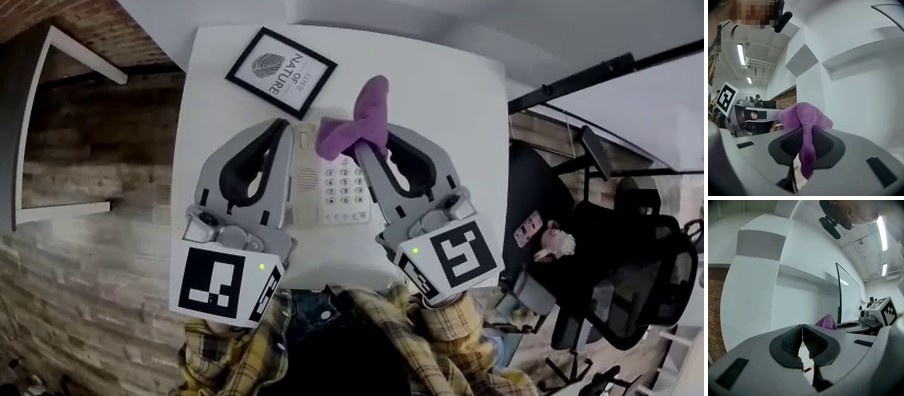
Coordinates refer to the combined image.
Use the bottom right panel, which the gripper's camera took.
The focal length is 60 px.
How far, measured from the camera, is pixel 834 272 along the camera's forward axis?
2.832 ft

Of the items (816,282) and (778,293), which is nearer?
(778,293)

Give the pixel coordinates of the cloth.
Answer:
(826, 322)

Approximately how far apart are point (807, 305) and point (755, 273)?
1.981 ft

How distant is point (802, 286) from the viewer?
689 mm

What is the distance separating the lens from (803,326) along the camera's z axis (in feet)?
0.338

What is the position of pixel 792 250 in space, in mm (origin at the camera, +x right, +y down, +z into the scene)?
(-137, -508, 492)

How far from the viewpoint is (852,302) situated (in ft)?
2.555

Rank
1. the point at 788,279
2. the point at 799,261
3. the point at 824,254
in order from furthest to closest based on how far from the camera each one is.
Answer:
the point at 824,254, the point at 788,279, the point at 799,261

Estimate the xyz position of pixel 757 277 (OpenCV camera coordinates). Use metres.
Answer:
(-0.330, -0.144, 0.308)

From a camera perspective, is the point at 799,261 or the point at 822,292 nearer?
the point at 799,261

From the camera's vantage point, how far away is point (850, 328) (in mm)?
111

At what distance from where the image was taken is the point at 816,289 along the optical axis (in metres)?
0.806

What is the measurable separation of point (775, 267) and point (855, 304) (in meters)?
1.277

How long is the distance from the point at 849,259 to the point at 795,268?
8.599ft

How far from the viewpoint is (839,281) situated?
2.017ft

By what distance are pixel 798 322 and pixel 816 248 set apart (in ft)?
3.566

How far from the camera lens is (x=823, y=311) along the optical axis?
84.8cm
